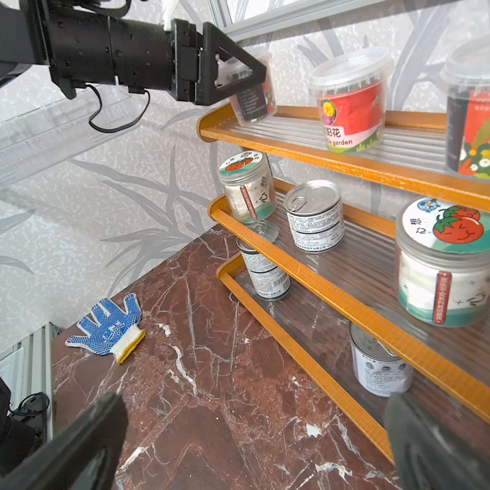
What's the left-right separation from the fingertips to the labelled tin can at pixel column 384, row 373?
right: 15.0 centimeters
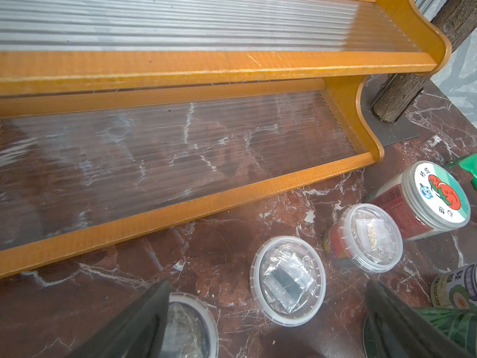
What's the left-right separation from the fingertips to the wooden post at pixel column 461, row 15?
right: 27.0 centimeters
